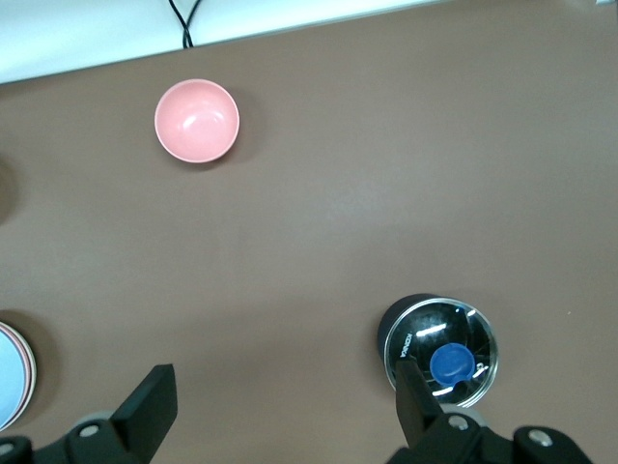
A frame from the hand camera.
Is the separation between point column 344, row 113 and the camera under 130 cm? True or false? True
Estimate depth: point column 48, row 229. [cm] Roughly 64.7 cm
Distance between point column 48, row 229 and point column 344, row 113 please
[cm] Roughly 55.5 cm
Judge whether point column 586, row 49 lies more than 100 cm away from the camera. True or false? False
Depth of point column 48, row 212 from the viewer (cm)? Roughly 64.8 cm
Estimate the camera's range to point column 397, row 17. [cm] Roughly 66.1 cm
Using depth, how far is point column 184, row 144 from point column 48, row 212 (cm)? Roughly 26.9 cm
